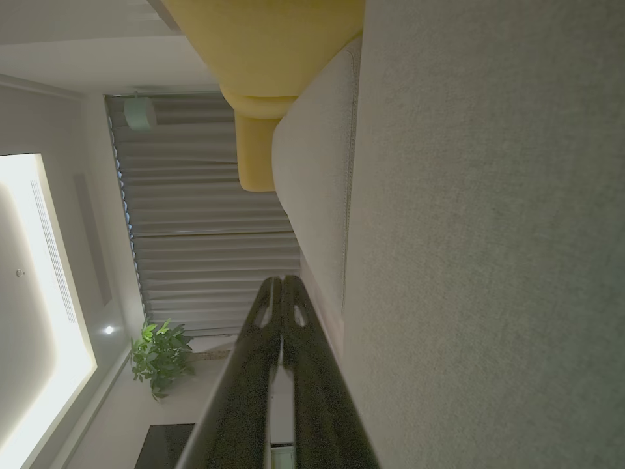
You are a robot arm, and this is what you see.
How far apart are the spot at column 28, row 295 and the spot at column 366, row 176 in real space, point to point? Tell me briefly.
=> It comes to 310 centimeters.
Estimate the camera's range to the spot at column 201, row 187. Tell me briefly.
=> It's roughly 369 centimeters from the lens.
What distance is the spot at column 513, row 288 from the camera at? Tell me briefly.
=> Roughly 15 centimeters from the viewpoint.
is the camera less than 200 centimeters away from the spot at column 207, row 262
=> no
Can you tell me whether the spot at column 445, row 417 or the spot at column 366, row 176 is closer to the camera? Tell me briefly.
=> The spot at column 445, row 417 is closer.
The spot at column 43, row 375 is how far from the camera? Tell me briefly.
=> About 238 centimeters from the camera.
